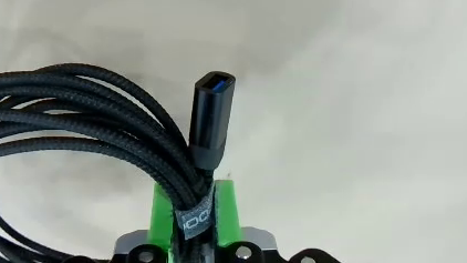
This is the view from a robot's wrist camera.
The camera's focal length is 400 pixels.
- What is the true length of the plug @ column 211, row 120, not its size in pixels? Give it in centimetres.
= 3.3
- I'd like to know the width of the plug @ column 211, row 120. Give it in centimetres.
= 1.2
